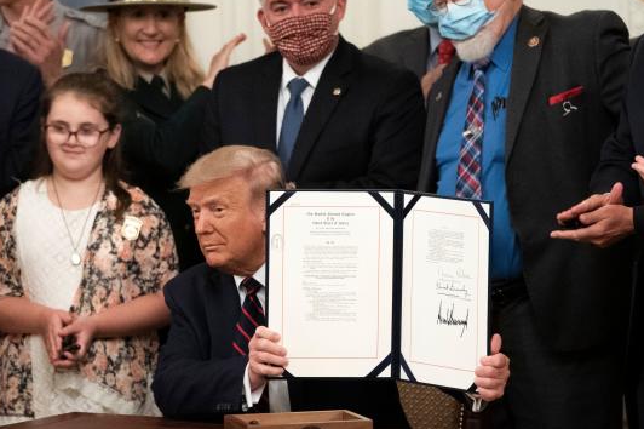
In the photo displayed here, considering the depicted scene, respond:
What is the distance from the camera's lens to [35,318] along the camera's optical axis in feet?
15.6

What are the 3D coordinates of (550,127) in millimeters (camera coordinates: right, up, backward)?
(652, 247, -4675)

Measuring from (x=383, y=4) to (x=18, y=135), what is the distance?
5.45ft

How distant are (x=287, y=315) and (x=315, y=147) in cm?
123

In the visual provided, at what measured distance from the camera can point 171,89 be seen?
216 inches

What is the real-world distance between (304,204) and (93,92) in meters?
1.39

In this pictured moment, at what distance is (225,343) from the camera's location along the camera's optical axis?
416cm

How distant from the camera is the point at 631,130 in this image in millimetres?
4481

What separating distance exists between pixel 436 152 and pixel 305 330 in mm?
1229

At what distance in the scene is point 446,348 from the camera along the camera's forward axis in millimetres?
3758

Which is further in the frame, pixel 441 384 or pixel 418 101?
pixel 418 101

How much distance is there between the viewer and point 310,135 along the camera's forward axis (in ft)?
16.2

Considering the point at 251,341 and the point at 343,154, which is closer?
the point at 251,341

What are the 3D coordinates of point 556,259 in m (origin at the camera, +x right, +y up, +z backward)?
(0.66, -0.13, -4.58)

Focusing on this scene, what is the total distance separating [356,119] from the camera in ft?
16.2

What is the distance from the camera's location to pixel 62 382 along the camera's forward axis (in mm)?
4780

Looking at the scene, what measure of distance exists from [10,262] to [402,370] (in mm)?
1622

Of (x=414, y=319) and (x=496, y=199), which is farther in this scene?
(x=496, y=199)

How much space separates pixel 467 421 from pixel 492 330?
416mm

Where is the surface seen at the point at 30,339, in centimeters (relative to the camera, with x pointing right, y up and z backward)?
(-88, -38, -483)

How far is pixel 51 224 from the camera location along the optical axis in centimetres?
487
